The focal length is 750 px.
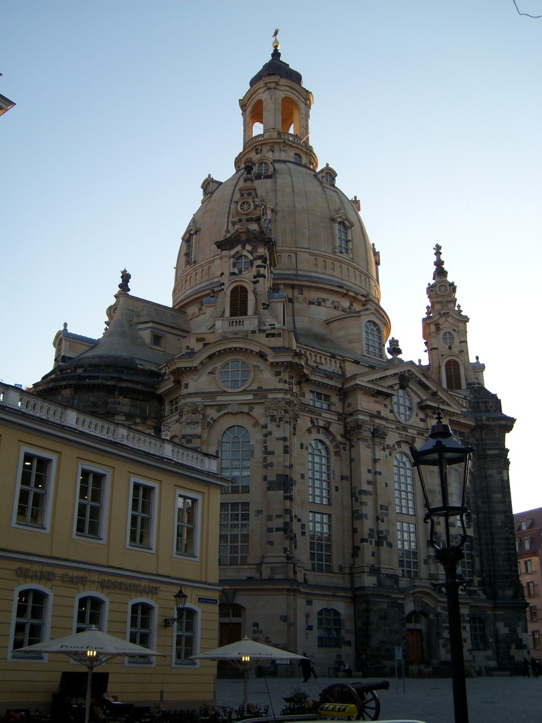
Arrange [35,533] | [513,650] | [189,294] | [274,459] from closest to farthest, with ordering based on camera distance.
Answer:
[35,533]
[274,459]
[513,650]
[189,294]

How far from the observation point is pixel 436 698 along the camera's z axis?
2952cm

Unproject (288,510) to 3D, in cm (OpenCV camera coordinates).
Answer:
(99, 827, 4169)

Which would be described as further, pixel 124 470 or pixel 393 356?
pixel 393 356

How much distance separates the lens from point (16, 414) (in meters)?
21.7

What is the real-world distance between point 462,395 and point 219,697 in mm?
35271

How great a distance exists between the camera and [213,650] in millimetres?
24250

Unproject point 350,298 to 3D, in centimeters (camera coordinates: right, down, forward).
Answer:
(625, -498, 5912)

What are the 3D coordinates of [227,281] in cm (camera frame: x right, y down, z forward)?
(-285, -529, 4959)

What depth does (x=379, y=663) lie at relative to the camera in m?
41.8

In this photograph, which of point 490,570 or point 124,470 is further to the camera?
point 490,570

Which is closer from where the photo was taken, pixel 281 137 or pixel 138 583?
pixel 138 583

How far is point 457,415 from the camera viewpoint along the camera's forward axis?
54.4m

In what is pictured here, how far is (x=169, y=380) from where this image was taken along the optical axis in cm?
4838

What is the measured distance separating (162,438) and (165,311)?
109 feet

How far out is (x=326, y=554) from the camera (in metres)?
44.7

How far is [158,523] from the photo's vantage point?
2578 centimetres

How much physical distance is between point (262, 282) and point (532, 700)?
95.2ft

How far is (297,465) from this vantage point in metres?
44.8

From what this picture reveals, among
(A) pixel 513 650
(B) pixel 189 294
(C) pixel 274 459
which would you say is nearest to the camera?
(C) pixel 274 459

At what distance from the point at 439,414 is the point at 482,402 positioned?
46962 millimetres

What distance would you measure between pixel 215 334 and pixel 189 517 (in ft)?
68.0

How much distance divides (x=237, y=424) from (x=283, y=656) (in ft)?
75.4
